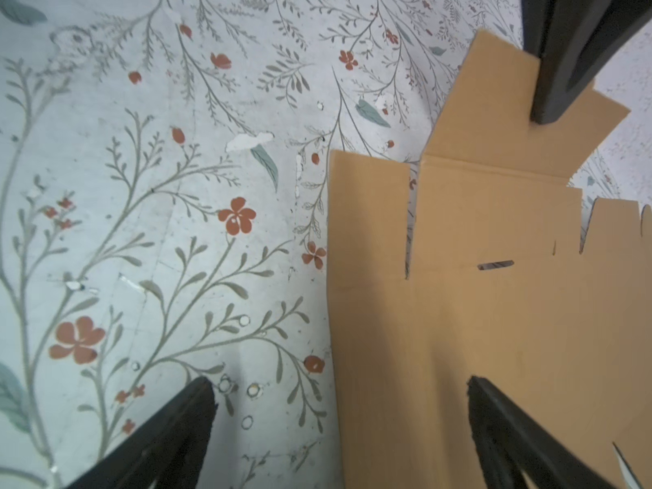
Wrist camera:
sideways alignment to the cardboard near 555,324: right: 16.0 cm
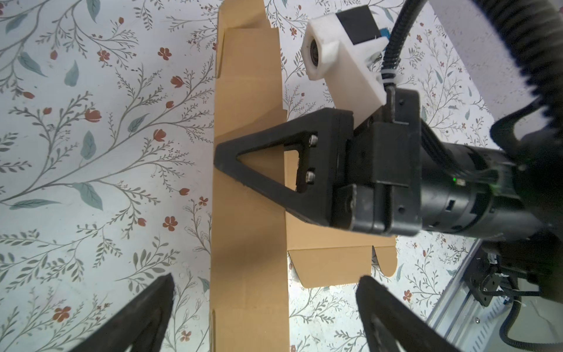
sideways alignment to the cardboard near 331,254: right: 8.9 cm
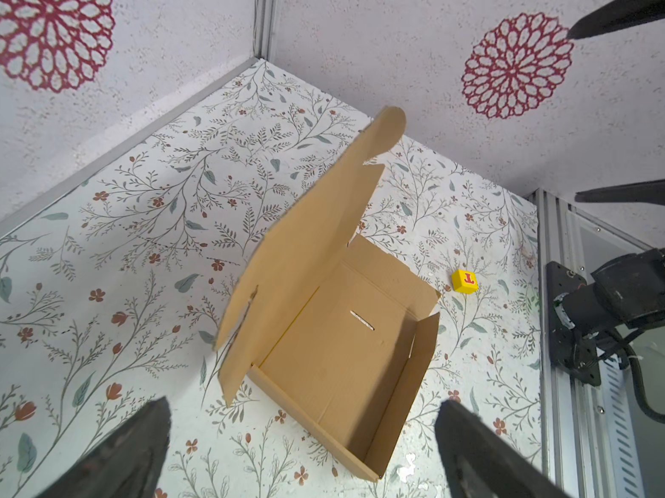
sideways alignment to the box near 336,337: right: 3.8 cm
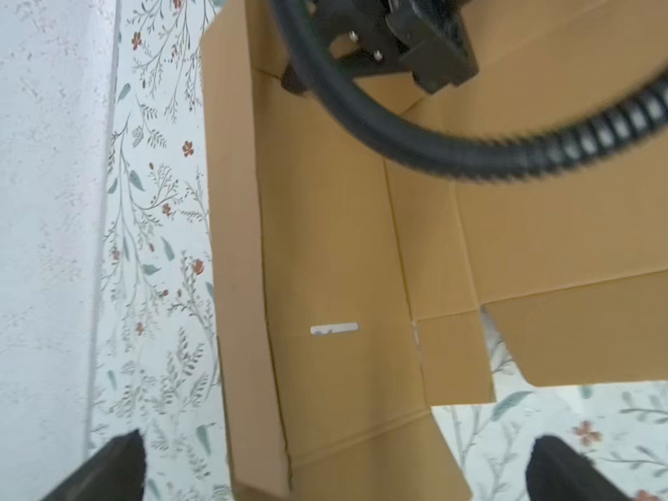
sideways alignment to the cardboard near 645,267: right: 15.3 cm
